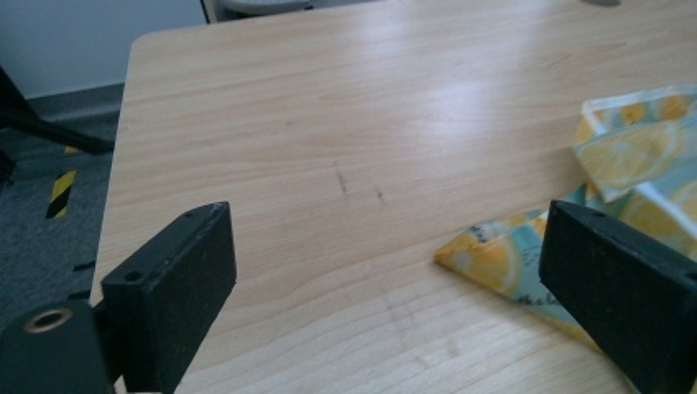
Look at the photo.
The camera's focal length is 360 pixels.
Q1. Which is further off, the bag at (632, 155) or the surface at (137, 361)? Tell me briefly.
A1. The more distant is the bag at (632, 155).

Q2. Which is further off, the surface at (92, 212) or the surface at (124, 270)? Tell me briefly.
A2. The more distant is the surface at (92, 212).

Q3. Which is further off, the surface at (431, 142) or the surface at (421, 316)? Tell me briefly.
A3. The more distant is the surface at (431, 142).

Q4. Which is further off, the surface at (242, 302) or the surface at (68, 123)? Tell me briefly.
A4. The more distant is the surface at (68, 123).

